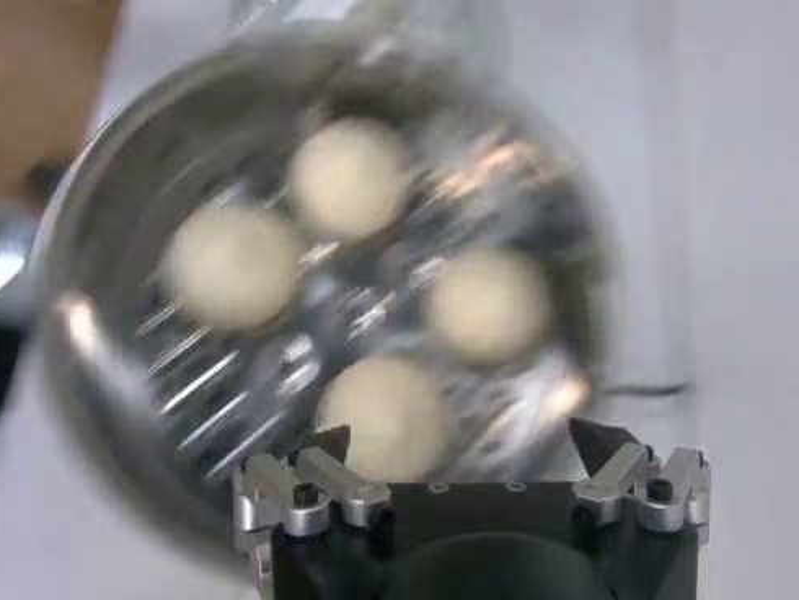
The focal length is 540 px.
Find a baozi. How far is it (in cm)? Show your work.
Pixel: (485, 304)
Endpoints: (457, 352), (522, 258)
Size in pixels = sqrt((522 - 457)**2 + (352 - 258)**2) = 114 px
True size ~ 7.2 cm
Depth = focal length * true size / size in pixels = 540 * 7.2 / 114 = 34.1 cm
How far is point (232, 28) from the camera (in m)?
0.564
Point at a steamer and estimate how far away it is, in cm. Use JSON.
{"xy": [77, 328], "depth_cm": 27.3}
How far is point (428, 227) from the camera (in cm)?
37.6
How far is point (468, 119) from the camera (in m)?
0.353
